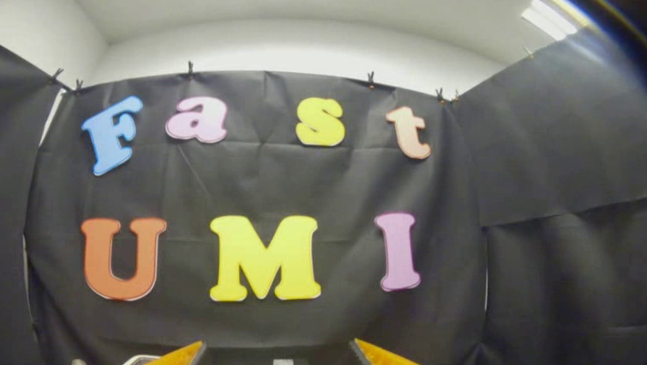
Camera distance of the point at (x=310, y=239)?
Roughly 89.2 cm.
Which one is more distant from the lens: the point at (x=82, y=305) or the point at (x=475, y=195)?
The point at (x=475, y=195).
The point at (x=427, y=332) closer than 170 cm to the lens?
Yes.
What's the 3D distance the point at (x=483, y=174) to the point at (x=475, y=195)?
Close to 11.4 cm.
